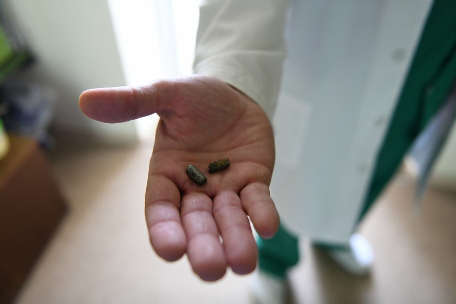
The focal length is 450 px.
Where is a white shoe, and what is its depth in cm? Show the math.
Location: (354, 255)
Edges: (326, 251), (373, 258)
Size in pixels = sqrt((373 - 326)^2 + (258 - 251)^2) = 48 px
Actual size: about 17.0 cm
Distance = focal length * actual size / size in pixels = 450 * 17.0 / 48 = 159.4 cm
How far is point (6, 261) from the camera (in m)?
1.424
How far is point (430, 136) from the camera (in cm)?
129.8
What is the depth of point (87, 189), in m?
1.857
